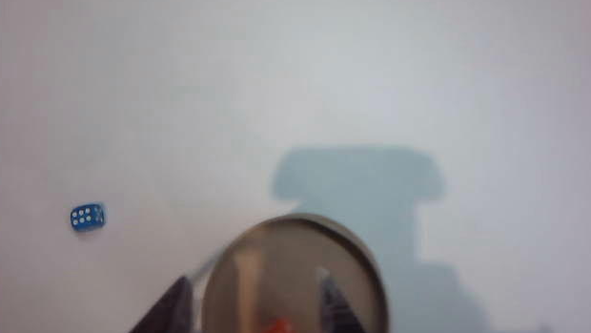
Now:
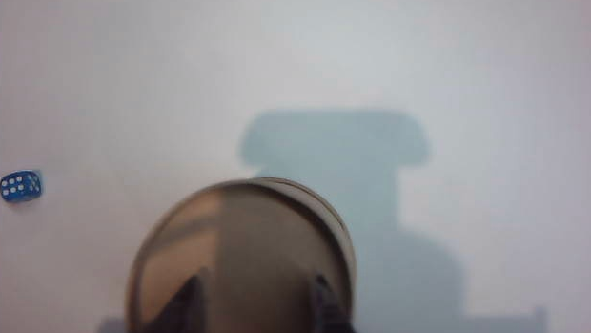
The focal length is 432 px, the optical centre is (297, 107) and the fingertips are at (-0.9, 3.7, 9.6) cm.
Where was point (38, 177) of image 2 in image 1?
[102, 210]
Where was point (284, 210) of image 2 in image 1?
[330, 243]
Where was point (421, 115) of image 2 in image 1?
[436, 155]
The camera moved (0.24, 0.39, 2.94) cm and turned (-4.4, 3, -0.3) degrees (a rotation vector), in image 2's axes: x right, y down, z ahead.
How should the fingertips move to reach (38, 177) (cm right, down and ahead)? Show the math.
Match in image 1: (102, 210)
Lens distortion: small
Corrected for the turn = (102, 210) rotated by (4.4, -3, 0.3) degrees = (77, 177)
Parallax in x = 77 - 38 = 39 px
Pixels from centre = 77 - 297 = -220 px
Depth = (focal length × move right - pixels from centre × move ahead) / parallax = (432 × 0.24 - (-220) × 2.94) / 39 = (103.68 - (-646.8)) / 39 = 750.48 / 39 = 19.2 cm
Right of the camera = (x - centre x) × depth / focal length = (38 - 297) × 19.2 / 432 = -11.5 cm
Down from the camera = (y - centre y) × depth / focal length = (177 - 107) × 19.2 / 432 = 3.1 cm
From the fingertips = (right, down, depth) - fingertips = (-11.5, 3.1, 19.2) - (-0.9, 3.7, 9.6) = (-10.6, -0.6, 9.6) cm
Would the fingertips close on that exact spot? no
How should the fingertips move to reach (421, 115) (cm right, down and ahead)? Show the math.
Match in image 1: (436, 155)
Lens distortion: small, but the point shifts too little to triangulate reliably
Estimated depth ≈ 20.7 cm
Right of the camera = (x - centre x) × depth / focal length = (421 - 297) × 20.7 / 432 = 5.9 cm
Down from the camera = (y - centre y) × depth / focal length = (115 - 107) × 20.7 / 432 = 0.4 cm
From the fingertips = (right, down, depth) - fingertips = (5.9, 0.4, 20.7) - (-0.9, 3.7, 9.6) = (6.8, -3.3, 11.1) cm
Would the fingertips close on that exact spot? no
